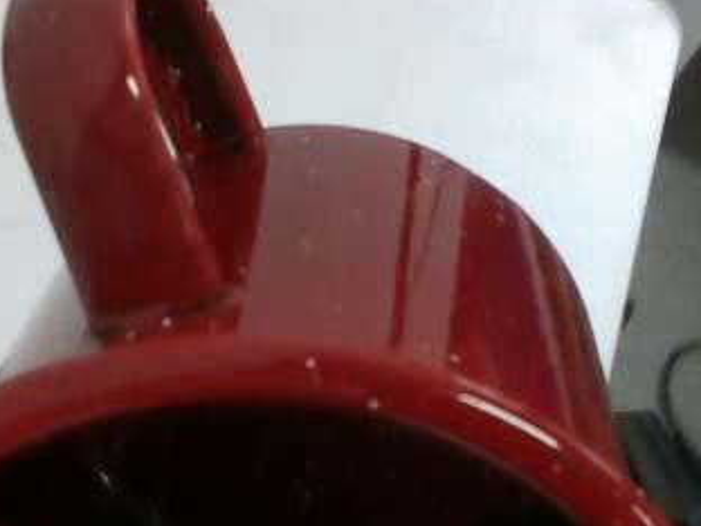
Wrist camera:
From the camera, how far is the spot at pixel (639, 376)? 1189 mm.
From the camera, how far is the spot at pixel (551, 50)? 636 mm.
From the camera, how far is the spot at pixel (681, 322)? 1236 mm.
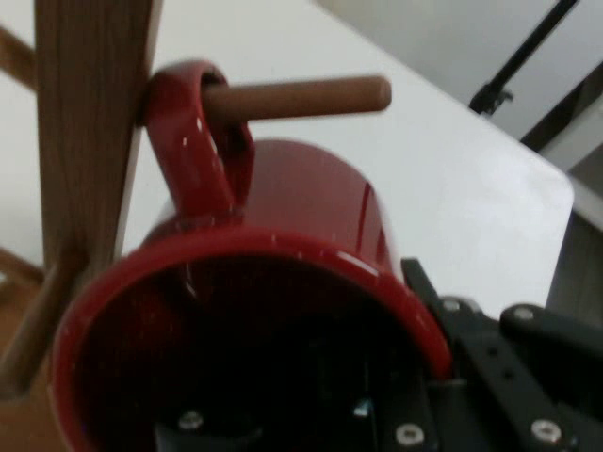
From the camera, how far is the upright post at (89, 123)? 151 mm.
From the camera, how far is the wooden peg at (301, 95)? 129 mm.
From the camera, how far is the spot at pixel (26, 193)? 388 mm.
